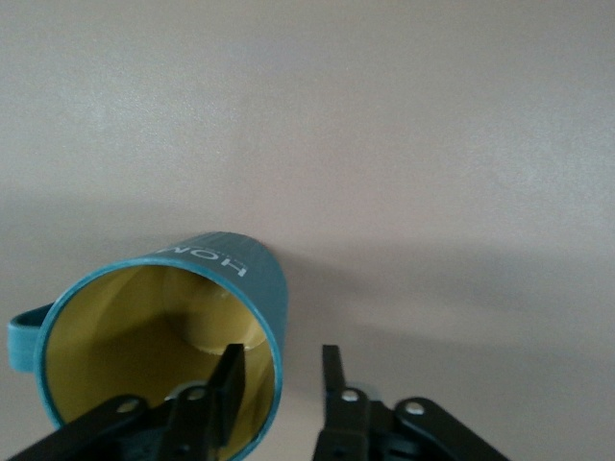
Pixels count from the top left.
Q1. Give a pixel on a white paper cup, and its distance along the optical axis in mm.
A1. White paper cup not visible

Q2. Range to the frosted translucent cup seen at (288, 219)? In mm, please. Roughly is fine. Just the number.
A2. Not in frame

